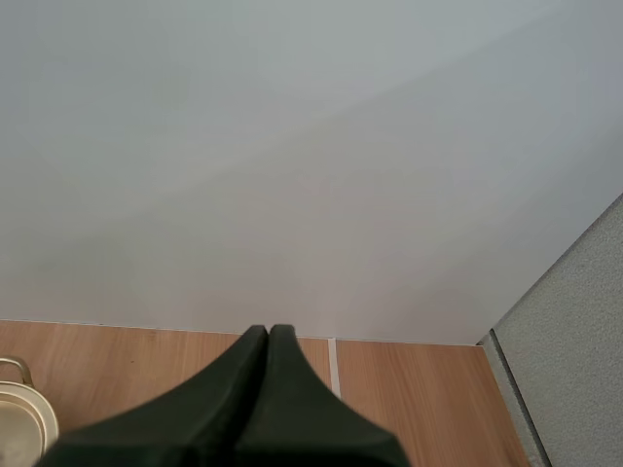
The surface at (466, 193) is 31.4 cm above the table.
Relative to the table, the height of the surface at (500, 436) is 0.0 cm.
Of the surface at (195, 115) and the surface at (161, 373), the surface at (161, 373) is lower.
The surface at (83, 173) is 28.7 cm above the table.
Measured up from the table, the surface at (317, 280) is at 14.7 cm.
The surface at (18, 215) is 22.2 cm above the table.
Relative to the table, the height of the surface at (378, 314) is 7.5 cm.
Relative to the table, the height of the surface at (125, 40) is 41.9 cm.
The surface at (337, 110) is 38.6 cm above the table.
